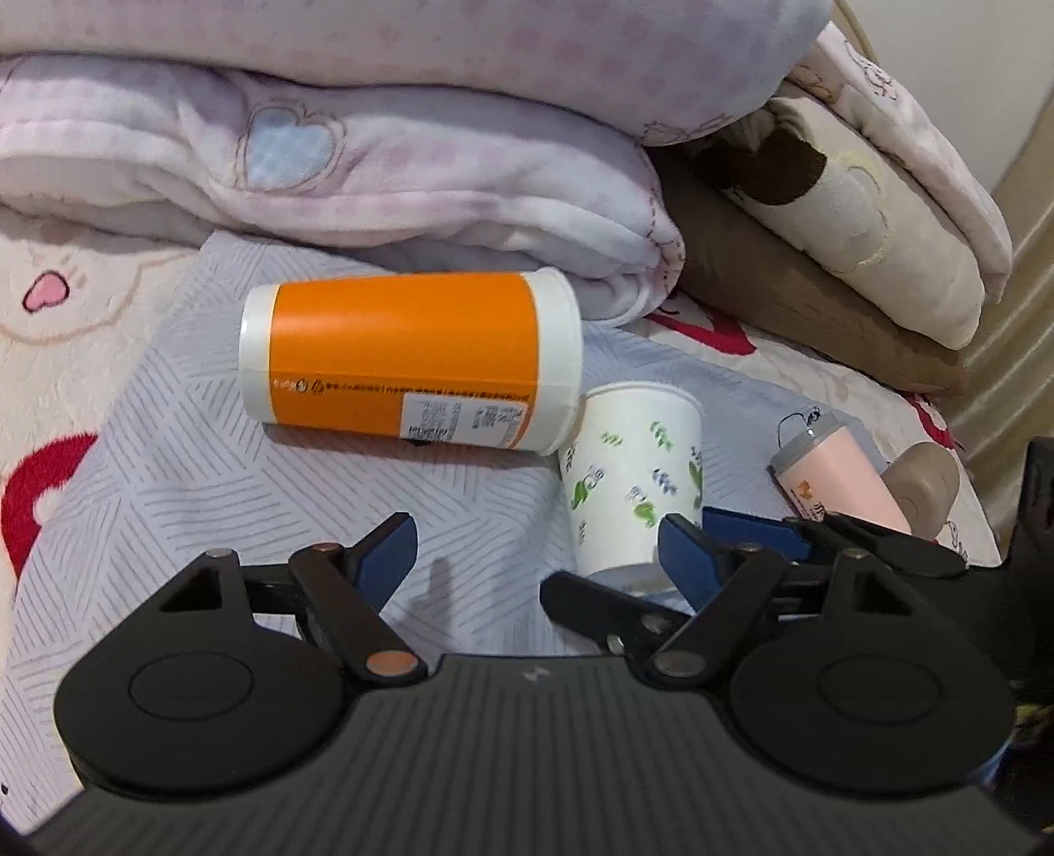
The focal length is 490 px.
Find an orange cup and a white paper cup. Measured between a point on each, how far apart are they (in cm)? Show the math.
Orange cup: pixel (412, 359), depth ≈ 17.3 cm
White paper cup: pixel (630, 478), depth ≈ 19.0 cm
Offset across the image ≈ 9.3 cm
Depth offset = 19.0 - 17.3 = 1.7 cm
Straight-line distance = sqrt(offset across the image^2 + depth offset^2) = sqrt(9.3^2 + 1.7^2) = 9.5 cm
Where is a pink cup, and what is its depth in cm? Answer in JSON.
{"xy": [837, 478], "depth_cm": 26.2}
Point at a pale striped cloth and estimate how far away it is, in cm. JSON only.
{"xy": [198, 494], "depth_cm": 16.2}
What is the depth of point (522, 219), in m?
0.266
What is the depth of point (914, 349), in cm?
52.9
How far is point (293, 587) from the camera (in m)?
0.086
